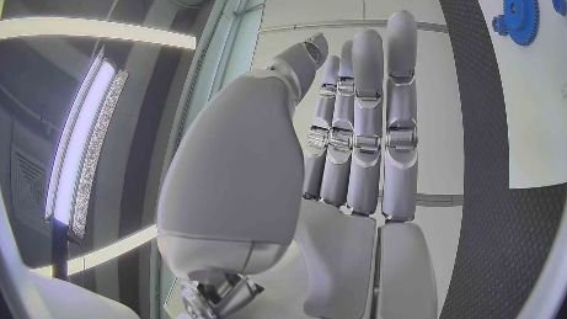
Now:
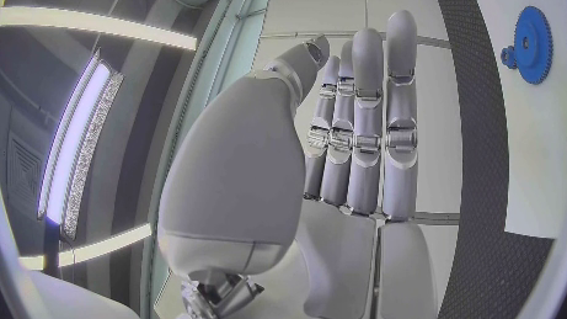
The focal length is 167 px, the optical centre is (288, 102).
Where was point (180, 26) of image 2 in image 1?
[178, 26]
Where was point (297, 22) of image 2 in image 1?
[295, 15]
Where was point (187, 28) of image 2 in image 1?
[185, 28]
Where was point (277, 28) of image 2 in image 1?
[275, 22]
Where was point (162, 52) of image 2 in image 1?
[162, 53]
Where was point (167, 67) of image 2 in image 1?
[167, 67]
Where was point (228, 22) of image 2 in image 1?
[225, 20]
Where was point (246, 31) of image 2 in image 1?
[244, 27]
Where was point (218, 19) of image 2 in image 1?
[216, 16]
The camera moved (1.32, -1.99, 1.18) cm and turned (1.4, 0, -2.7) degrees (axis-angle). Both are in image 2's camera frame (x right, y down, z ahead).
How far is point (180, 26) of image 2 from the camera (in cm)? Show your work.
Same point in image 1: (178, 26)
Lens distortion: too large to triangulate
Depth by eye ~ 174.1 cm
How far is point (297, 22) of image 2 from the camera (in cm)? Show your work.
Same point in image 1: (295, 15)
Lens distortion: too large to triangulate
Depth by eye ~ 134.9 cm
